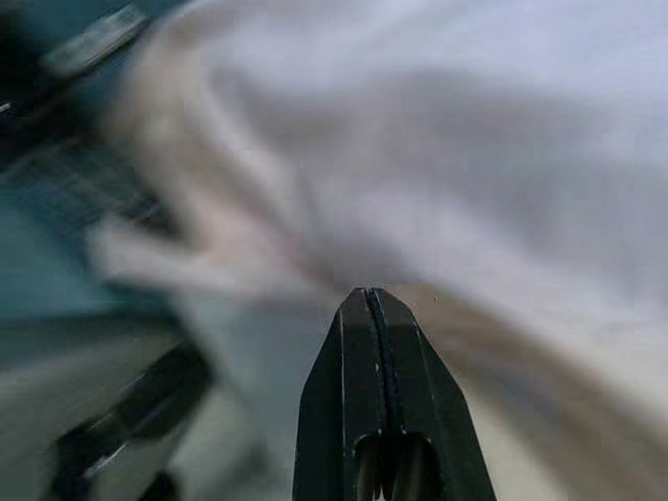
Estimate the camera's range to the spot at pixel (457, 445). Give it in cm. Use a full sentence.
The camera sees the spot at pixel (457, 445) at a depth of 6.4cm.
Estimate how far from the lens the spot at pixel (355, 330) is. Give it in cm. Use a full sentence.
The photo places the spot at pixel (355, 330) at a depth of 8.1cm.
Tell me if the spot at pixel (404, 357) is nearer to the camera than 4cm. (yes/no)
no
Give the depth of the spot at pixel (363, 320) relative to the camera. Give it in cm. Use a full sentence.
The z-distance from the camera to the spot at pixel (363, 320) is 8.4cm.
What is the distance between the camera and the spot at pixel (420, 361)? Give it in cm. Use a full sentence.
The camera is separated from the spot at pixel (420, 361) by 7.5cm.
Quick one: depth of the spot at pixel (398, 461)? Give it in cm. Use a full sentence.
The distance between the lens and the spot at pixel (398, 461) is 6.5cm.
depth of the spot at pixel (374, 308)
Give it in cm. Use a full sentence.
Seen from the camera, the spot at pixel (374, 308) lies at a depth of 9.0cm.
